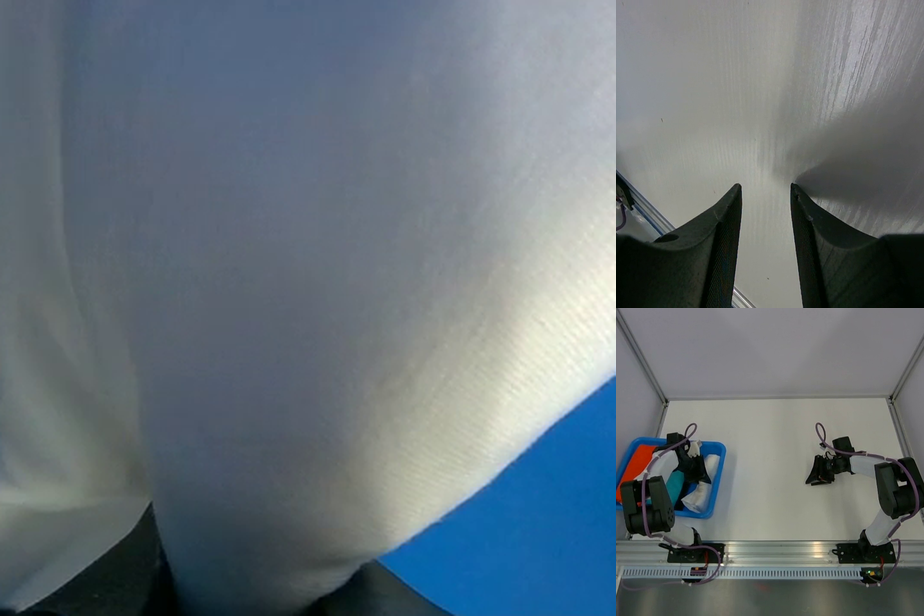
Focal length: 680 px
Prompt: Give the distance from the end effector fingertips to the t-shirt near (372, 301). Measure in centimetres.
Response: 8.0 centimetres

